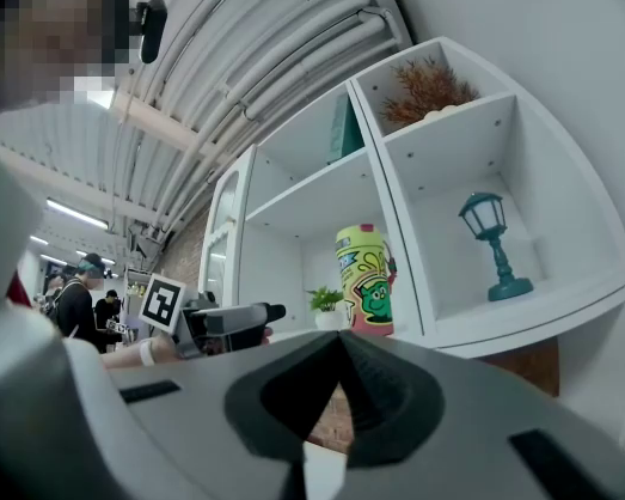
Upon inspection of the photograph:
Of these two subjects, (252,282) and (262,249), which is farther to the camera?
(262,249)

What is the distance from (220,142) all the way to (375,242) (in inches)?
59.27

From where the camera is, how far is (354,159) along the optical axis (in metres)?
0.31

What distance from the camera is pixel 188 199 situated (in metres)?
1.88

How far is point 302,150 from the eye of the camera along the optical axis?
24.83 inches

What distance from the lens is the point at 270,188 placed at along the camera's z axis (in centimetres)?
63.6

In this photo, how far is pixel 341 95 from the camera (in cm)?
39.3

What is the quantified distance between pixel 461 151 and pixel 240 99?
134.3 cm

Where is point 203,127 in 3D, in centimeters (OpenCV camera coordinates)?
(-82.9, -88.1, 108.8)

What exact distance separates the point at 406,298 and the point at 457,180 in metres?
0.36

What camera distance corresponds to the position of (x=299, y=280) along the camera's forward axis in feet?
2.06

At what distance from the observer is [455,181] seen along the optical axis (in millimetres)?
343

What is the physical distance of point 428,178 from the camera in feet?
1.14

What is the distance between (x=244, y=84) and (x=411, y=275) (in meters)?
1.30

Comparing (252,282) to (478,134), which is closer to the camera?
(478,134)

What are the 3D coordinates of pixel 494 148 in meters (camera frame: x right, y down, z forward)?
(0.377, -0.212, 0.233)

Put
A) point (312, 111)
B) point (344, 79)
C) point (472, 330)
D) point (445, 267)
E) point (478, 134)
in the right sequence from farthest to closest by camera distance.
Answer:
point (344, 79) → point (312, 111) → point (445, 267) → point (478, 134) → point (472, 330)
